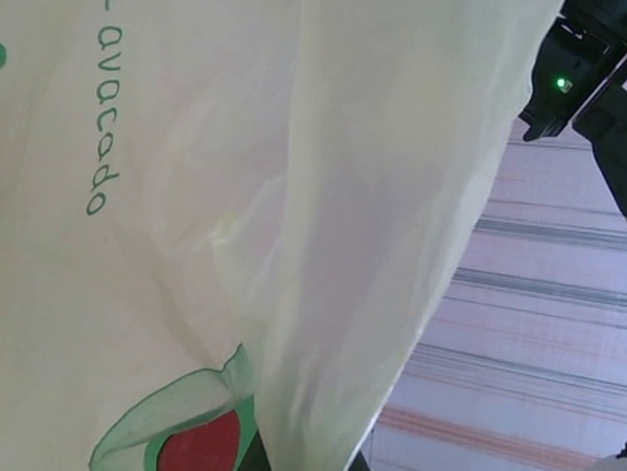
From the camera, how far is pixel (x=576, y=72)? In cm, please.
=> About 36.8 centimetres.
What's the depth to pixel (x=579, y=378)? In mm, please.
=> About 765 millimetres.
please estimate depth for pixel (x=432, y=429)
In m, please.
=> About 0.854 metres.
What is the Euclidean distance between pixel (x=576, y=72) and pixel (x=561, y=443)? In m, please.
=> About 0.589 metres.
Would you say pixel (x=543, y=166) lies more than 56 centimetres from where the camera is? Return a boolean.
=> True
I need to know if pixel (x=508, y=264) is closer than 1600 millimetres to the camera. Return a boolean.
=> True
